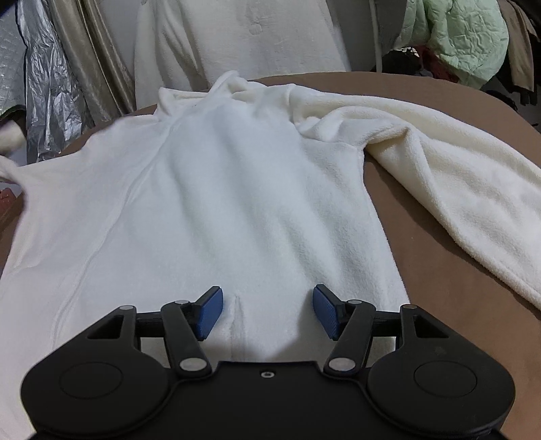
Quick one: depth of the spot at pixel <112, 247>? About 211 mm from the camera.
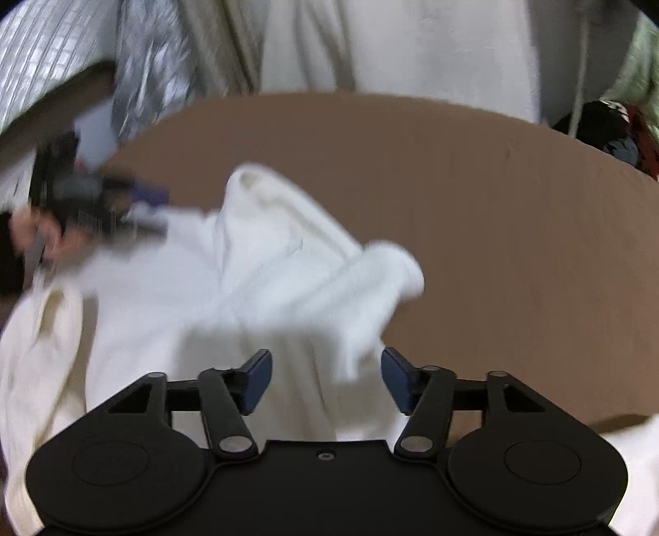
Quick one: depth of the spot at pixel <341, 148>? About 407 mm from the camera.
